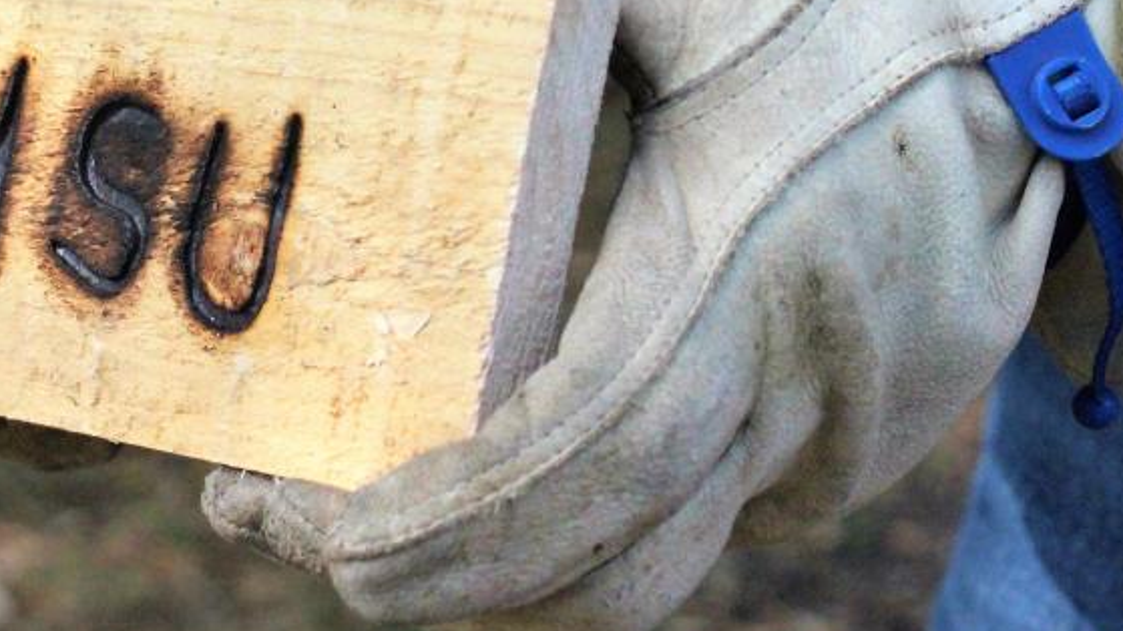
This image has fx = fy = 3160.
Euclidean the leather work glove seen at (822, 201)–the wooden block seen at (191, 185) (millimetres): 132
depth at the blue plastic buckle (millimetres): 598
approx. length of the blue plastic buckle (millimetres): 75
